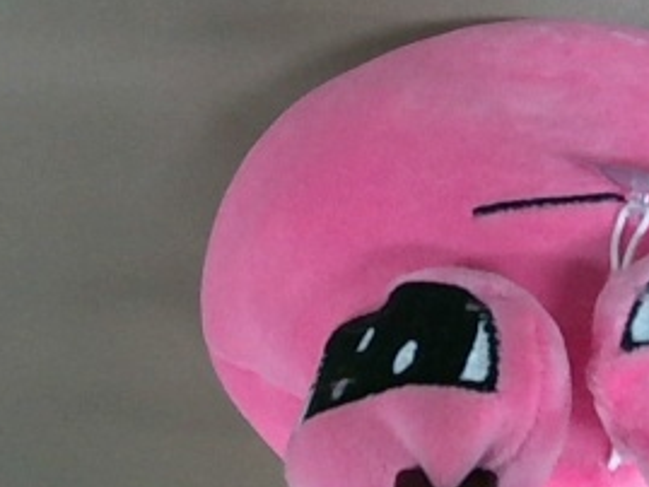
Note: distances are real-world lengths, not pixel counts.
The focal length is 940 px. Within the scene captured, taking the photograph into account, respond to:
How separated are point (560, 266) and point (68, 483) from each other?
10.23 inches

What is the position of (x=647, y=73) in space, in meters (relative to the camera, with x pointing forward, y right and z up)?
(0.224, 0.081, 0.043)

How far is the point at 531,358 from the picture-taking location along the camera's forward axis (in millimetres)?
171

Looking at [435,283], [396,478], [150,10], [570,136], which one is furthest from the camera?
[150,10]

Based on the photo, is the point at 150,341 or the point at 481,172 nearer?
the point at 481,172

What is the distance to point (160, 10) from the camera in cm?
32.7

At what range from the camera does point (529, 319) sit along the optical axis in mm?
181

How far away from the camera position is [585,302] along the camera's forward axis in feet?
0.67

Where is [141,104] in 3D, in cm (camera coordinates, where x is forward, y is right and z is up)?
(34.0, -6.2, 4.9)

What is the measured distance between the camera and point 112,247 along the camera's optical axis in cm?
36.0

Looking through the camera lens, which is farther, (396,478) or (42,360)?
(42,360)

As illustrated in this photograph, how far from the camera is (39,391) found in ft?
1.27

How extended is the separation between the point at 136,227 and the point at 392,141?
0.15m

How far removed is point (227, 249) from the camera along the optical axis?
24.6 cm

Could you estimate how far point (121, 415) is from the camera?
38.4cm

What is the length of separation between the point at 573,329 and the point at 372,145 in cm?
6.6

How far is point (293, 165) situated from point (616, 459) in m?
0.11

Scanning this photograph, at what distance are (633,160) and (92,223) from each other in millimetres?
213

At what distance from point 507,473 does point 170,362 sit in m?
0.23

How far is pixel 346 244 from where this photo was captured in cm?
22.3

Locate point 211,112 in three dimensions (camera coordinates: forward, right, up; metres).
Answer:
(0.336, -0.038, 0.046)

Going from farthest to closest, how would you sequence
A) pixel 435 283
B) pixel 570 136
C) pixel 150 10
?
1. pixel 150 10
2. pixel 570 136
3. pixel 435 283
